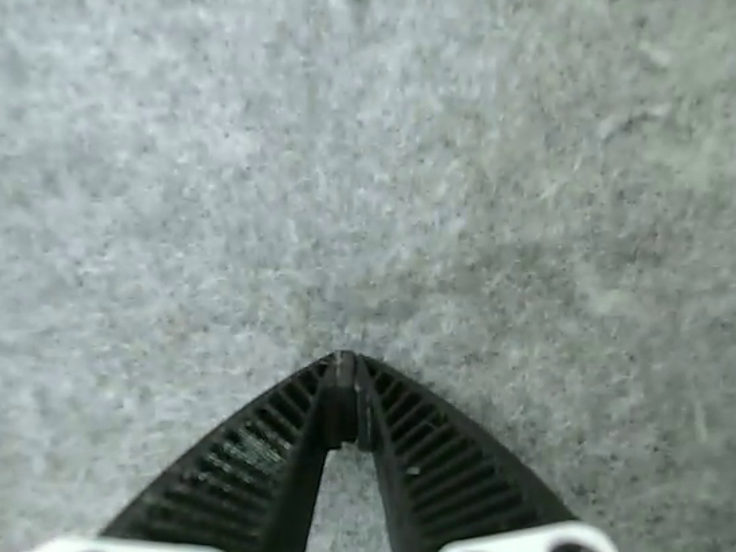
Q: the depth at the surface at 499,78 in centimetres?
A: 11.9 cm
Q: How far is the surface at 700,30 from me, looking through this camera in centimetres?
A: 11.9 cm
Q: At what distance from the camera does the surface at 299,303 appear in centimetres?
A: 12.1 cm
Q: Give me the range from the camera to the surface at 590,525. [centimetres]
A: 12.3 cm
